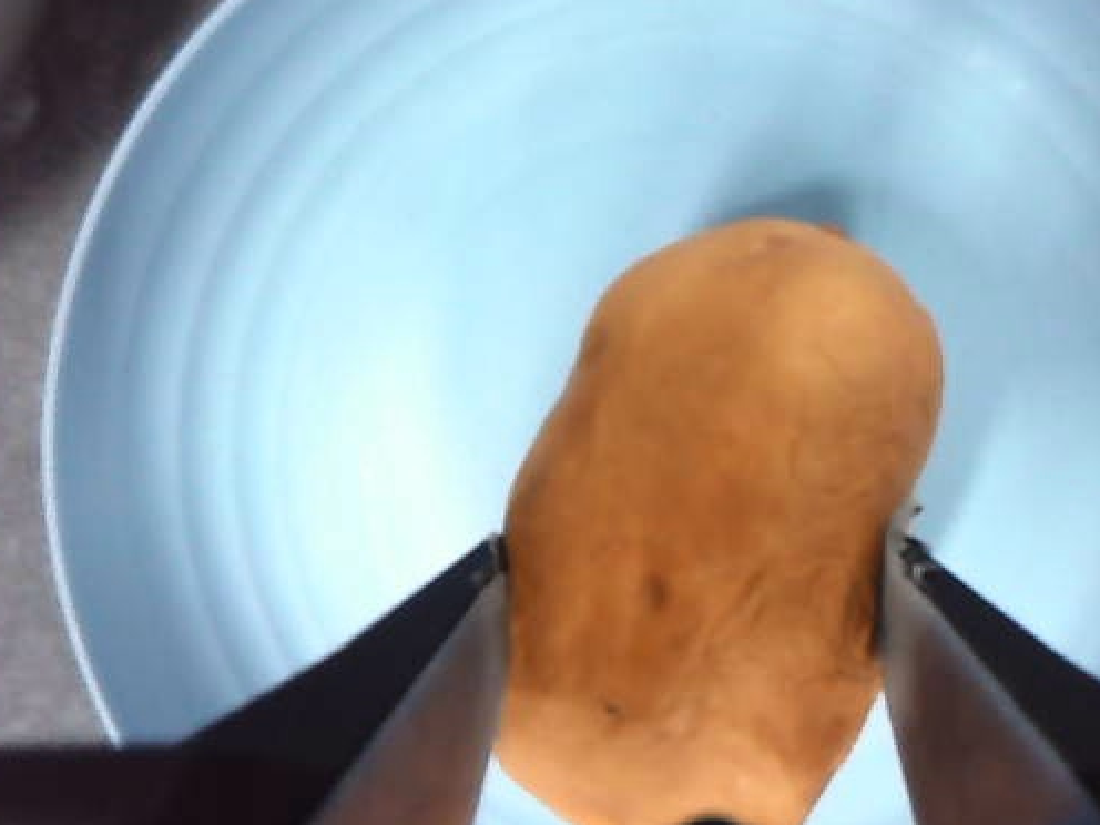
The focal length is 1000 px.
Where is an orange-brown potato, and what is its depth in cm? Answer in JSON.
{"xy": [726, 460], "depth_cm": 11.9}
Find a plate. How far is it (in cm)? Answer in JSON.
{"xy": [557, 56], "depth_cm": 16.2}
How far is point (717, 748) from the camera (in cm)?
12.0
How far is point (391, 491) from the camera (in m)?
0.177
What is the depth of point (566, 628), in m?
0.121
